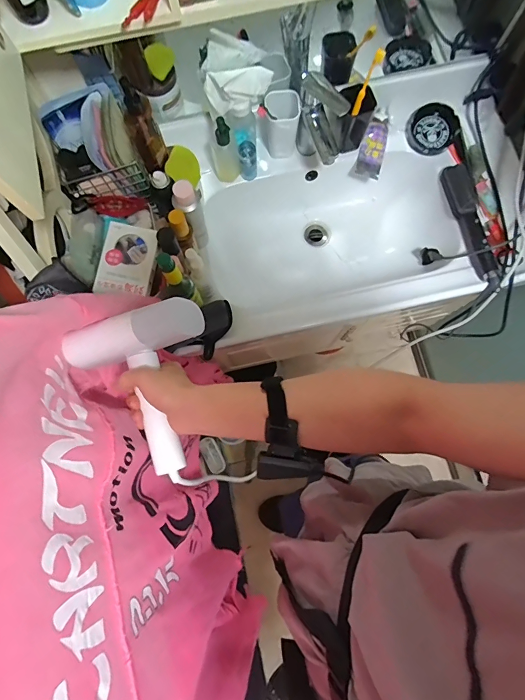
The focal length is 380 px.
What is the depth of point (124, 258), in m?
0.617
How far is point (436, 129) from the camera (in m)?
0.815
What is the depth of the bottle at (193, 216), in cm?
70.9
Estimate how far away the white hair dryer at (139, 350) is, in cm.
47.1
